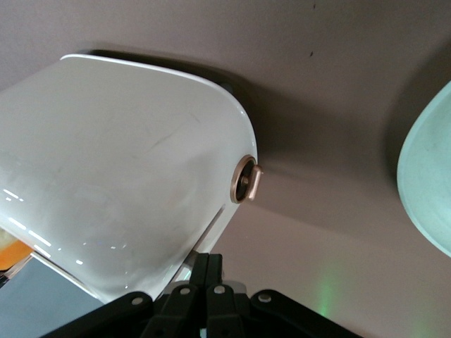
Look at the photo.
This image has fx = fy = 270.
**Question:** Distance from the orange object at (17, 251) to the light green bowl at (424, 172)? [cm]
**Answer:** About 25.0 cm.

